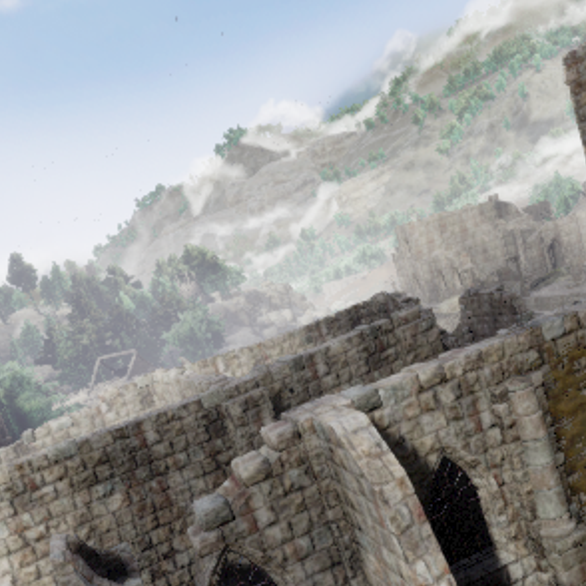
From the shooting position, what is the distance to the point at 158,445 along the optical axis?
621 inches

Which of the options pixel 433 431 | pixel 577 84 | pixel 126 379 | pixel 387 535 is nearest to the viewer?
pixel 387 535

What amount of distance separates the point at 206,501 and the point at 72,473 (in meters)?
4.29

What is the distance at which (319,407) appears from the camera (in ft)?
44.0

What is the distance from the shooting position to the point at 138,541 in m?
15.3

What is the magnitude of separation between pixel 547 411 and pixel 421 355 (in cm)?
441

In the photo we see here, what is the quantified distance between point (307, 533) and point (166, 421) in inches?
196

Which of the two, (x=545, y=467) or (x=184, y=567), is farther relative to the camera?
(x=184, y=567)

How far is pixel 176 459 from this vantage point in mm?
15924

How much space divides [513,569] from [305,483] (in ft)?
19.2

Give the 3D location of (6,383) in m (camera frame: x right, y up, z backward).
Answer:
(-25.69, -8.50, -56.14)

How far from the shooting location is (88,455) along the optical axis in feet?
49.7

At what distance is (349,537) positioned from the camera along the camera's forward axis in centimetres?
1293

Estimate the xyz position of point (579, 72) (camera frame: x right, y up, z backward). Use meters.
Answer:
(6.99, 5.17, -16.88)

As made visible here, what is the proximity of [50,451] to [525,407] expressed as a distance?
11.2m

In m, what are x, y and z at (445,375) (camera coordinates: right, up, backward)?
(3.41, -1.96, -14.24)

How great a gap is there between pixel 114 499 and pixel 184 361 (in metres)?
30.4

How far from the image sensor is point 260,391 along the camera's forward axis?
16549 mm

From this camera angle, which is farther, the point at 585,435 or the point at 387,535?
the point at 585,435

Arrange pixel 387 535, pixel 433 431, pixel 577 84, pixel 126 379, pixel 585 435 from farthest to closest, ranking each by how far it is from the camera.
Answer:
pixel 126 379 → pixel 577 84 → pixel 585 435 → pixel 433 431 → pixel 387 535

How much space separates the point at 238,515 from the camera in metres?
12.4

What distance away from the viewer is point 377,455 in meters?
11.4
